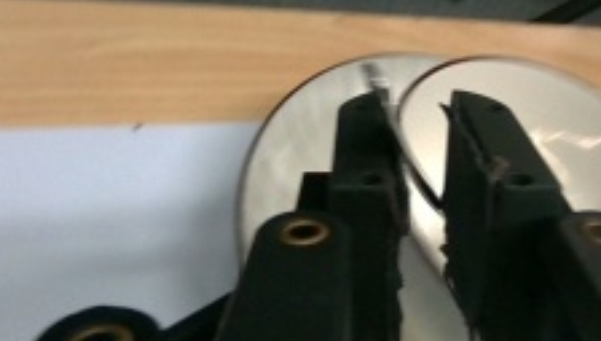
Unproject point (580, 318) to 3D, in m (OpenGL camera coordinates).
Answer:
(0.030, -0.016, -0.061)

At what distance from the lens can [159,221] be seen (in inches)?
8.44

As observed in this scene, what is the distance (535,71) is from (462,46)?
166 mm

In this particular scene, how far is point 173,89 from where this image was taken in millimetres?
275

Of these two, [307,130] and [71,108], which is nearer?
[307,130]

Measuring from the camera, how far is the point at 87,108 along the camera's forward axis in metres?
0.258

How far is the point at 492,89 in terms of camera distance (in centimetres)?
20.1

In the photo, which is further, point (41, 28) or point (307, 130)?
point (41, 28)

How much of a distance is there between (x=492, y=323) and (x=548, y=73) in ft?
0.470

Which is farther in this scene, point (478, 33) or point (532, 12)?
point (532, 12)

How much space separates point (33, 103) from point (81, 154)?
4.9 centimetres

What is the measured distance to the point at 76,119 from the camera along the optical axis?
0.254m

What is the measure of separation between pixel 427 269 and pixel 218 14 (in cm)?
21.8

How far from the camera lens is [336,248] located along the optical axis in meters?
0.071

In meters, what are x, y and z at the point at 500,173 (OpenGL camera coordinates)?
(0.029, 0.000, -0.081)

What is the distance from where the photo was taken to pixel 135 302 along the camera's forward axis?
0.196 m

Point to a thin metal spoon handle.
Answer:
[376,87]

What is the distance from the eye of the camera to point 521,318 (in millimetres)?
82
